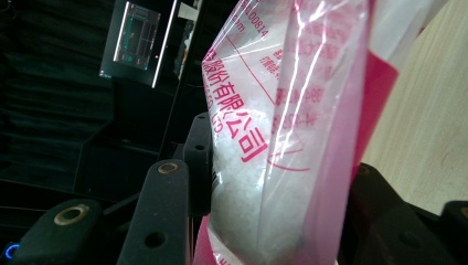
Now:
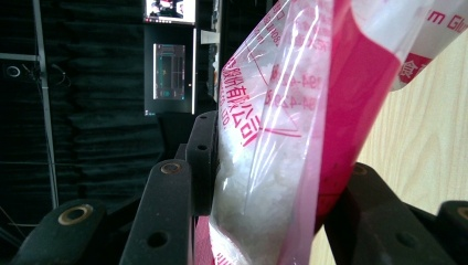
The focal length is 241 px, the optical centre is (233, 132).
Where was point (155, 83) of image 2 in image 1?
[118, 44]
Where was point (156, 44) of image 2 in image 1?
[129, 3]
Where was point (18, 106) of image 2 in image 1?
out of view
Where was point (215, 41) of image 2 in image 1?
[193, 18]
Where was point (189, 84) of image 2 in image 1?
[156, 56]
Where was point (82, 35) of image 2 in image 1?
out of view
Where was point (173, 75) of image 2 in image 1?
[141, 42]
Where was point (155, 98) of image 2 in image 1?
[115, 60]
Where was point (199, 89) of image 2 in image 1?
[165, 64]
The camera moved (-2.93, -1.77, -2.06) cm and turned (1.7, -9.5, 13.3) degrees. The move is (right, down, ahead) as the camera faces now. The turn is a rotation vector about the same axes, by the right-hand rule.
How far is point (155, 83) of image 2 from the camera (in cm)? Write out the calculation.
Same point in image 1: (118, 44)
Lens distortion: small
Without the rotation = (118, 44) rotated by (-1.7, 9.5, -13.3) degrees = (150, 80)
Disparity in x = 150 − 155 = -5 px, too small to triangulate
Depth by eye ≈ 164.9 cm
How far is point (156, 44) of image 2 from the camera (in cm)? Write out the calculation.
Same point in image 1: (129, 3)
Lens distortion: small
Without the rotation = (129, 3) rotated by (-1.7, 9.5, -13.3) degrees = (151, 40)
Disparity in x = 151 − 156 = -5 px, too small to triangulate
Depth by eye ≈ 160.8 cm
